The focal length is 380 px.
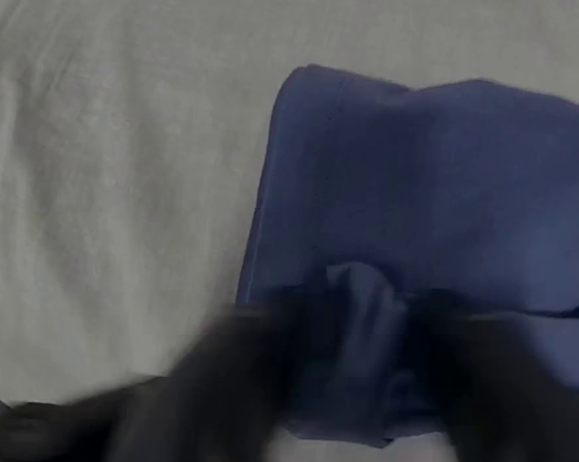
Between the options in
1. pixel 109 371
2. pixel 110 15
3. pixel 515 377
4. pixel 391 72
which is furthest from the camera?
pixel 110 15

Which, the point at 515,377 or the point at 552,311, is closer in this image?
the point at 515,377

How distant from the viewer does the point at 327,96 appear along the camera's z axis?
0.16 meters

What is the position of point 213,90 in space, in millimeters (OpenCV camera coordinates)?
(-36, -61, 160)

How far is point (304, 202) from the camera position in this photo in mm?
154

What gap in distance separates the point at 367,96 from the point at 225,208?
3.10 inches

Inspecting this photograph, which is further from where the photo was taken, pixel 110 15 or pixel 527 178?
pixel 110 15

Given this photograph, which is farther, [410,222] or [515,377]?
[410,222]

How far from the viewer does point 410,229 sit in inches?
5.80

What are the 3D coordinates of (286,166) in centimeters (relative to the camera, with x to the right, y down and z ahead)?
(-0.1, -2.7, 15.6)

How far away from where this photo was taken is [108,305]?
13.6 cm

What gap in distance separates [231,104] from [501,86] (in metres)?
0.13

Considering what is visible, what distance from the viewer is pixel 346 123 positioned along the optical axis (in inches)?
6.12

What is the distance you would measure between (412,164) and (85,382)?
15.9 centimetres

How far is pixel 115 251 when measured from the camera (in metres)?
0.14

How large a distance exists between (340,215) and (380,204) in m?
0.02

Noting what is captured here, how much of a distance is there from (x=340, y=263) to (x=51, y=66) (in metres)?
0.18

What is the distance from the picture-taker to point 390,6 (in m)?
0.17

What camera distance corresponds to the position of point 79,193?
0.15 metres

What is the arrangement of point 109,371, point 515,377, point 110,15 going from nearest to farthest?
point 515,377
point 109,371
point 110,15

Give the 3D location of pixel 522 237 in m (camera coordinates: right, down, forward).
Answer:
(0.095, 0.007, 0.137)

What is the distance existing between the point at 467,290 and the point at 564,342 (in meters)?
0.05

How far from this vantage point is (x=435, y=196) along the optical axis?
147 millimetres
